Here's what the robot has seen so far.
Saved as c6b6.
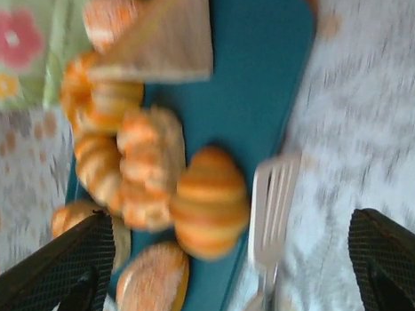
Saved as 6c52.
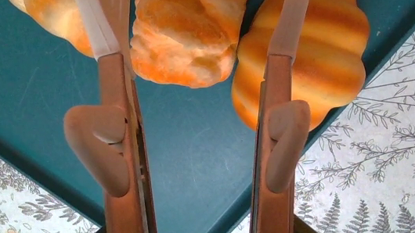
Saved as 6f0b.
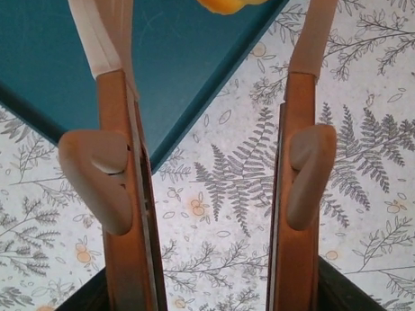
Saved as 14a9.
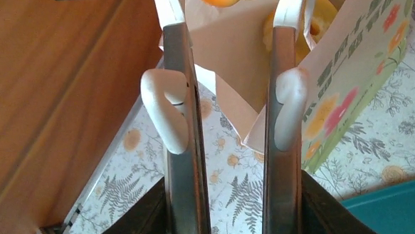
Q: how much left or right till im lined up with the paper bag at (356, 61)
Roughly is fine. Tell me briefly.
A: Probably 11 cm to the right.
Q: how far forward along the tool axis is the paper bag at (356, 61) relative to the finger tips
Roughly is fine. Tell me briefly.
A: The paper bag at (356, 61) is 17 cm ahead.
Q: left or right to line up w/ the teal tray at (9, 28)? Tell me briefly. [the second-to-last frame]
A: Hmm, left.
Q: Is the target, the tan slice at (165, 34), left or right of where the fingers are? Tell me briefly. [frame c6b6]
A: Going by the photo, left.
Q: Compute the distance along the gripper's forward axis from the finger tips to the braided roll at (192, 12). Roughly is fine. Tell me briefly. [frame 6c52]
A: 9 cm in the pointing direction.
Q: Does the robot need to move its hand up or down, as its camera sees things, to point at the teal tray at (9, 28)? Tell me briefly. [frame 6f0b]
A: Up, in the camera frame.
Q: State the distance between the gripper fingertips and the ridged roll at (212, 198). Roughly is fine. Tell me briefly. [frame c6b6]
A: The ridged roll at (212, 198) is 18 cm away.
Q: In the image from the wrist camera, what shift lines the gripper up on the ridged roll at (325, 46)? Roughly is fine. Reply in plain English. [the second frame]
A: Needs 6 cm to the right and 4 cm up to point at the ridged roll at (325, 46).
